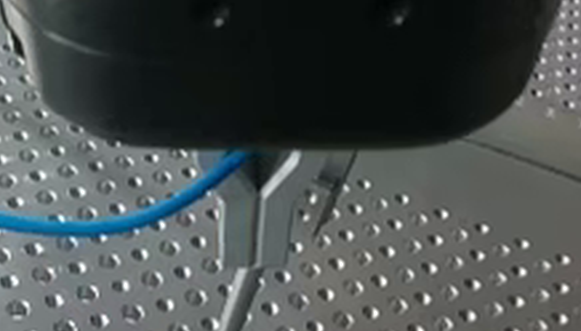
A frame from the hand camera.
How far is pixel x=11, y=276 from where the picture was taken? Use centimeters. 31.4 cm.
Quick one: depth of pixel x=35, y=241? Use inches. 13.0 in.
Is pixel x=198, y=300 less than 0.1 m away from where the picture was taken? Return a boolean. False
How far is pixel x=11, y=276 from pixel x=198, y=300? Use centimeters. 7.7 cm.
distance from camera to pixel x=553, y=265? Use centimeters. 40.8 cm.
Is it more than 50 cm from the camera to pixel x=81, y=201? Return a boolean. False
